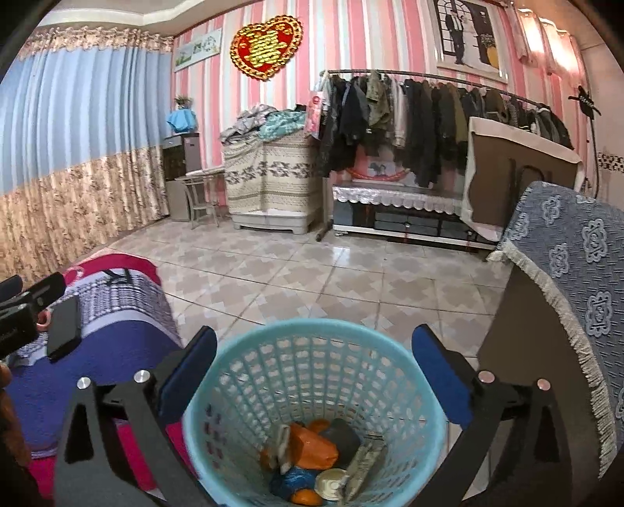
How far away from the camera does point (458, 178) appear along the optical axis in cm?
170.5

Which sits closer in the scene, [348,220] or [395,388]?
[395,388]

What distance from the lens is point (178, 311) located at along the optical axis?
1.06m

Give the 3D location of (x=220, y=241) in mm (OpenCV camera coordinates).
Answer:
(-758, -126, 1878)

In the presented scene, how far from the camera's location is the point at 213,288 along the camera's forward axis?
1.26m

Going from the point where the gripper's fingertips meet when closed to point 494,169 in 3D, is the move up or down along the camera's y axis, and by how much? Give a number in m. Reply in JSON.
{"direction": "up", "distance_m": 0.584}

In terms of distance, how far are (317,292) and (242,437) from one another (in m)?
0.99

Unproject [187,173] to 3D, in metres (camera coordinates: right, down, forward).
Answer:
(-1.265, -0.835, 2.090)

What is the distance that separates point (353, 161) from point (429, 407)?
1959mm

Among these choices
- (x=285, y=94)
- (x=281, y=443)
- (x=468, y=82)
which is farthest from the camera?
(x=285, y=94)

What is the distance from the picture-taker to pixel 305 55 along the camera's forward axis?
5.470 feet

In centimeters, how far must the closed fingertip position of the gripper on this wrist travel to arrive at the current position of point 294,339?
18.2

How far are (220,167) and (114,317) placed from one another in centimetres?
206.4

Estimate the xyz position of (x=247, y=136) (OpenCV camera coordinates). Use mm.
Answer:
(-524, -950, 1691)

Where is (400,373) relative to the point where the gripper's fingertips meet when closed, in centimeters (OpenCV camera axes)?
(10.0, 9.8, 11.2)

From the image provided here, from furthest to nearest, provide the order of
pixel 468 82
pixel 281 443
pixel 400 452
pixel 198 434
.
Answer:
1. pixel 468 82
2. pixel 281 443
3. pixel 400 452
4. pixel 198 434

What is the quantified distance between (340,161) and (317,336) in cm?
160.3

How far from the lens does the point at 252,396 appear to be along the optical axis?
28.2 cm

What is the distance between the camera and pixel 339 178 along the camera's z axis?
2.00 m

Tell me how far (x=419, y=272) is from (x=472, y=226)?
19.81 inches

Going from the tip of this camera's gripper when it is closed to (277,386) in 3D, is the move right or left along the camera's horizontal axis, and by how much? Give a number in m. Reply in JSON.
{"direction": "left", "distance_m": 0.053}

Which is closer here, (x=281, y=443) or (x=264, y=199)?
(x=281, y=443)

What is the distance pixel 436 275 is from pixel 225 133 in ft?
6.24

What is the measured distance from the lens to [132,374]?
0.626ft

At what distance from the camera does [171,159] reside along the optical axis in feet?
7.36

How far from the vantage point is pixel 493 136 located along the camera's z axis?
3.395 feet

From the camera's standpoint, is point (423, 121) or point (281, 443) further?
point (423, 121)
